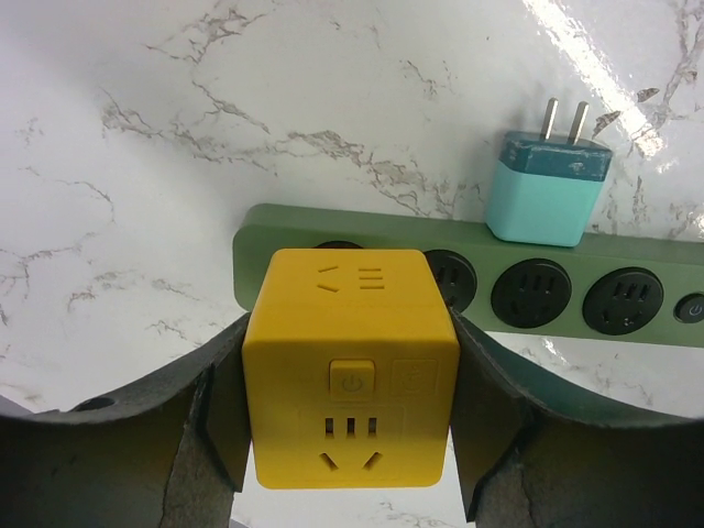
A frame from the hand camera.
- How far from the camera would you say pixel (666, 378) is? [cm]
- About 26.1 centimeters.
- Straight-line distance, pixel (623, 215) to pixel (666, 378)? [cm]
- About 11.9 centimeters.
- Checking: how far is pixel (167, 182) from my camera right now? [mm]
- About 206 millimeters.
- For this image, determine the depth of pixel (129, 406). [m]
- About 0.070 meters.
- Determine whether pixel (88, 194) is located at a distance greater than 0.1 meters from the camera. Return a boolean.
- True
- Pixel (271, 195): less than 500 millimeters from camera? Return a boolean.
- True
